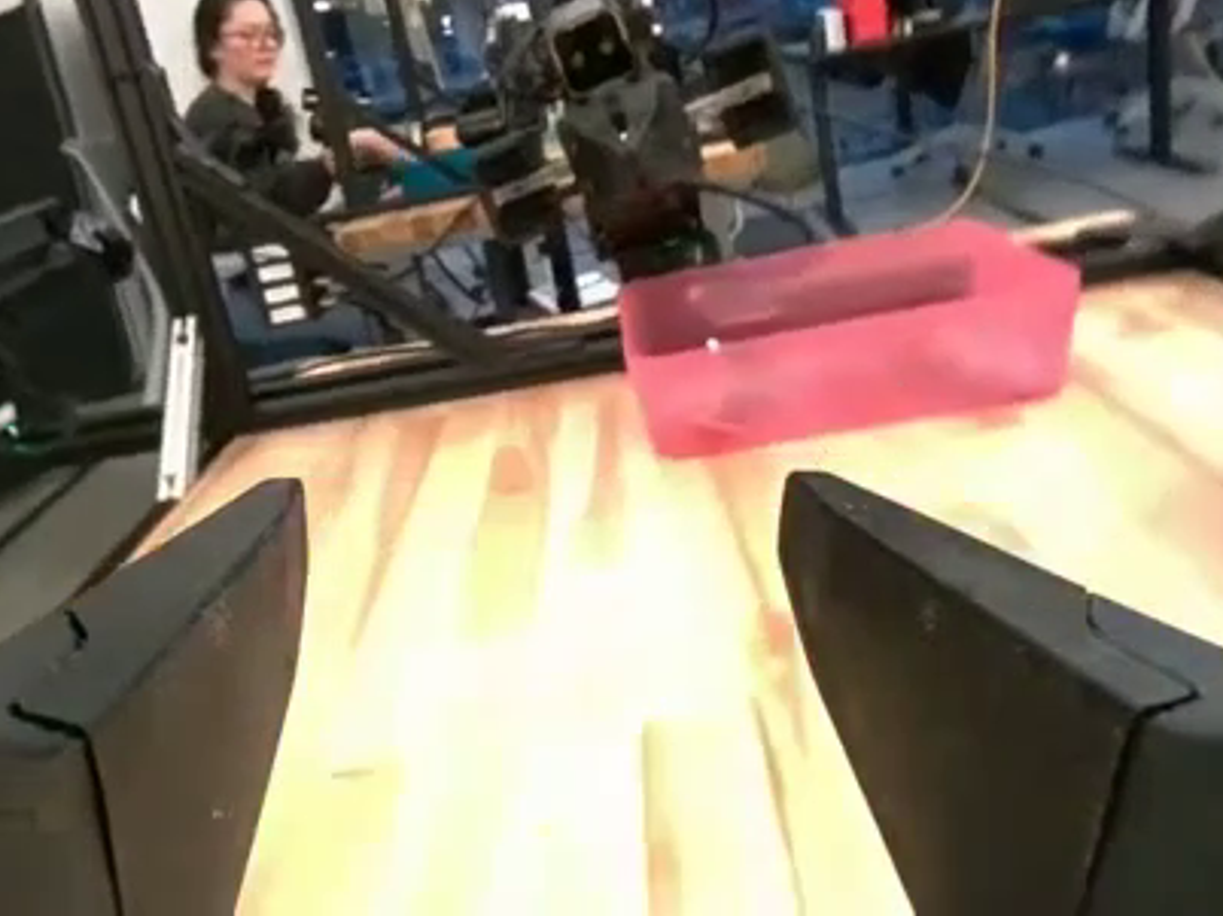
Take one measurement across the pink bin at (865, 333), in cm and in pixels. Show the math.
Physical size ~ 24.7 cm
Opposite edges: (627, 373), (1077, 297)
Apparent size = sqrt((1077 - 627)**2 + (373 - 297)**2) = 456 px
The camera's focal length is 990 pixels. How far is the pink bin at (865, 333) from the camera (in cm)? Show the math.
Distance from the camera = focal length * physical size / apparent size = 990 * 24.7 / 456 = 53.6 cm
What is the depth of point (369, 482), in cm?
67.0
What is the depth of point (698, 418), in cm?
57.8
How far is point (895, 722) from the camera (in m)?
0.092
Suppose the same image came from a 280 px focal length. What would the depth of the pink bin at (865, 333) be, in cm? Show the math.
Distance from the camera = focal length * physical size / apparent size = 280 * 24.7 / 456 = 15.2 cm
